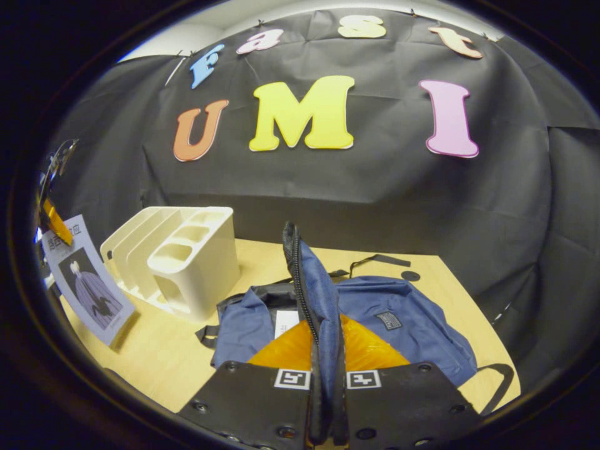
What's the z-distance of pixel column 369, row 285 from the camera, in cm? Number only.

38.4

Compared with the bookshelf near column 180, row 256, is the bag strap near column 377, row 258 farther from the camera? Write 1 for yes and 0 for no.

1

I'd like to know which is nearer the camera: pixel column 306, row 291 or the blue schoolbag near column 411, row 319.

pixel column 306, row 291

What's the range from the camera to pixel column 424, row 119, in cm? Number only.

43.9

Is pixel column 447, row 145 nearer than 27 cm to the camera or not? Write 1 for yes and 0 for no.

0

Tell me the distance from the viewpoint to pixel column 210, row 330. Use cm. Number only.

30.1

